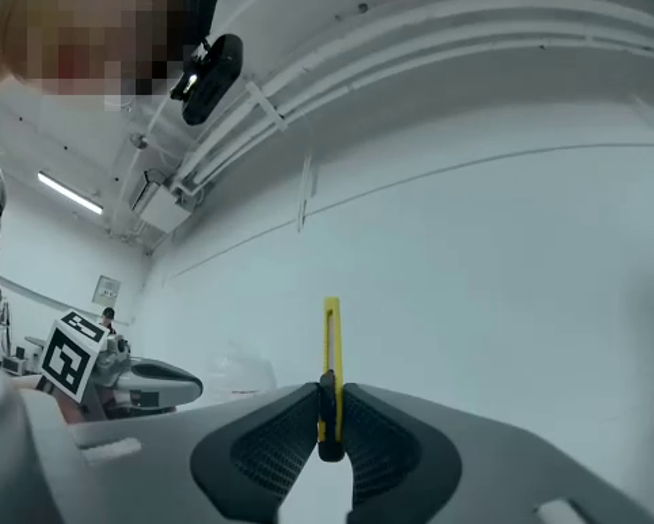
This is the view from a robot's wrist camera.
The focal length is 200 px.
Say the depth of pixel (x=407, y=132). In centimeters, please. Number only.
110.3

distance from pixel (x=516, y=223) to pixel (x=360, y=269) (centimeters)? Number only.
64.3

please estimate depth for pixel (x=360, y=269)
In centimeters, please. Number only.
87.3

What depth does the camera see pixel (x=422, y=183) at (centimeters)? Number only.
87.7

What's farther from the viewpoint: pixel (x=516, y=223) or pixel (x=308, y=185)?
pixel (x=308, y=185)

